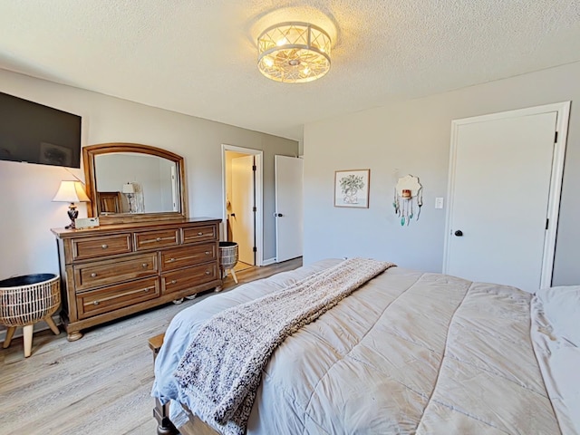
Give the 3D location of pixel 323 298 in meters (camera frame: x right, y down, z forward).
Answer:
(0.18, 0.43, 1.39)

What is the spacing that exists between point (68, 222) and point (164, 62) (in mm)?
1897

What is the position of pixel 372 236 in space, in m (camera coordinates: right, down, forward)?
(1.03, 0.25, 3.34)

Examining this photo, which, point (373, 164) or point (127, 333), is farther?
point (373, 164)

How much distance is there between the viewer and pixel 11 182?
7.75 ft

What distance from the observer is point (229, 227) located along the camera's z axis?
202 inches

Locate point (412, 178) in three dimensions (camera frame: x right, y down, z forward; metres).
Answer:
(1.38, -0.44, 2.97)

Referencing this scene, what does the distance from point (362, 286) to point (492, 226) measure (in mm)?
1764

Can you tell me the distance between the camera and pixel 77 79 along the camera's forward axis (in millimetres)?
2439

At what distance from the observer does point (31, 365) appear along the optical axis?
2.03 m

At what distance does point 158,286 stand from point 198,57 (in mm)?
2298

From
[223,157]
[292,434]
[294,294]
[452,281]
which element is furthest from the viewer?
[223,157]

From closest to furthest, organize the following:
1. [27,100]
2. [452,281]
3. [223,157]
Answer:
[452,281]
[27,100]
[223,157]

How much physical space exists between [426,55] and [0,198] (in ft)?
12.2

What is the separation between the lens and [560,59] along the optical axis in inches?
81.8

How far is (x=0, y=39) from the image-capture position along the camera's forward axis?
181cm

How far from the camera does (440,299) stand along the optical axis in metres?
1.46

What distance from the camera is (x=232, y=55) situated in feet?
6.59

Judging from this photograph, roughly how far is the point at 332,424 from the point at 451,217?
8.52 feet

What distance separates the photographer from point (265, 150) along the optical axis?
469cm

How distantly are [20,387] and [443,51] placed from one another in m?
3.80

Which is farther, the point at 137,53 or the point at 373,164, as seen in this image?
the point at 373,164

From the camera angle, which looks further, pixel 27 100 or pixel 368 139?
pixel 368 139
